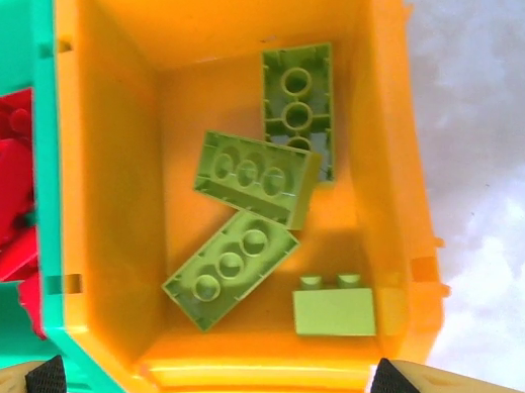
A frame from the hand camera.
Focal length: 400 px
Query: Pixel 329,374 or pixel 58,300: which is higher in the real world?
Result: pixel 58,300
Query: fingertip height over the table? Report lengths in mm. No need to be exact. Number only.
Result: 113
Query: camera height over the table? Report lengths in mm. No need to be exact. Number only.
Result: 205
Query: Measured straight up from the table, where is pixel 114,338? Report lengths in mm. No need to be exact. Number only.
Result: 63
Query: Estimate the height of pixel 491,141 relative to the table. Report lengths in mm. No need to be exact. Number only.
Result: 0
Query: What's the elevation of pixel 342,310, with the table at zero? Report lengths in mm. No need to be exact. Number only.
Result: 35
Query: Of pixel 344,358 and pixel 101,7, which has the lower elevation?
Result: pixel 344,358
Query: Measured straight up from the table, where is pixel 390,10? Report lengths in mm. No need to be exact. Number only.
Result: 77
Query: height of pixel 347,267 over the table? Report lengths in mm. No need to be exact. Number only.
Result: 0
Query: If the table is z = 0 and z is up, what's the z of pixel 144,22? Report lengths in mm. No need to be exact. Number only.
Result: 47
